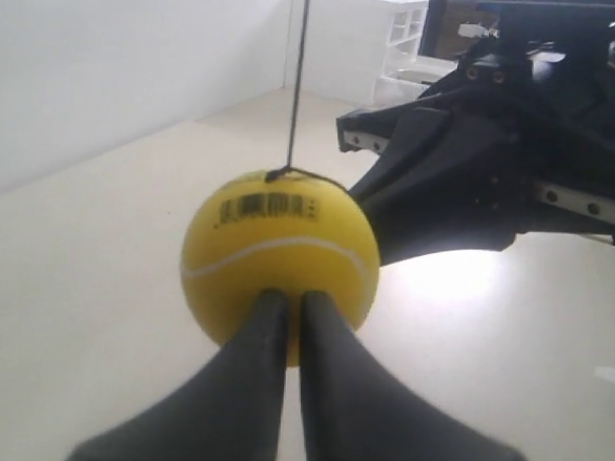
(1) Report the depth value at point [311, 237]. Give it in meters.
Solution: 0.126 meters
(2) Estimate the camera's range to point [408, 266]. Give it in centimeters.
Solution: 58.0 centimeters
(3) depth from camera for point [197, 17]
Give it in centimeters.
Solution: 83.6 centimeters
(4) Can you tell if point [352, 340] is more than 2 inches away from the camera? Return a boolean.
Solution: True
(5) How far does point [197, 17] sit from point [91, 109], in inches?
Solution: 10.1 inches
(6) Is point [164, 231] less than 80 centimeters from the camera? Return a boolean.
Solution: True
